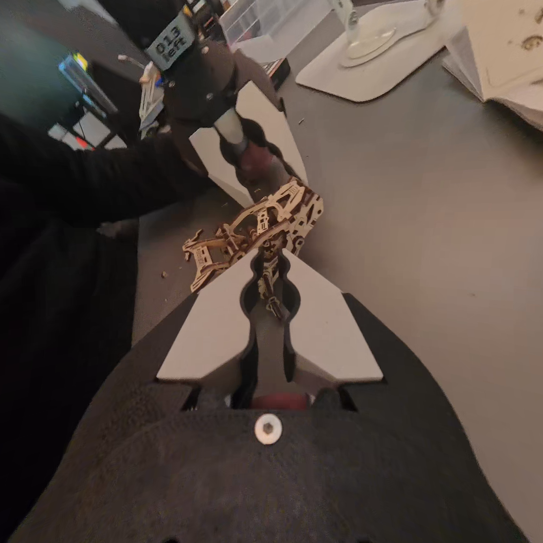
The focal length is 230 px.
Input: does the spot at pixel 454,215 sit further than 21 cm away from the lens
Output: No
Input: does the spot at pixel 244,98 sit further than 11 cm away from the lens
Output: Yes
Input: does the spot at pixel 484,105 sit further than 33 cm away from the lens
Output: No
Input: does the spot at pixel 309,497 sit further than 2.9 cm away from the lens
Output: Yes
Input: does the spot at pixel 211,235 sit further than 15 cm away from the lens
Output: Yes
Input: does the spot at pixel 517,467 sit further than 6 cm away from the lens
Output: Yes
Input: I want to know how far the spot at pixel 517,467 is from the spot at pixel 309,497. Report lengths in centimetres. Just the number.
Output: 12.0
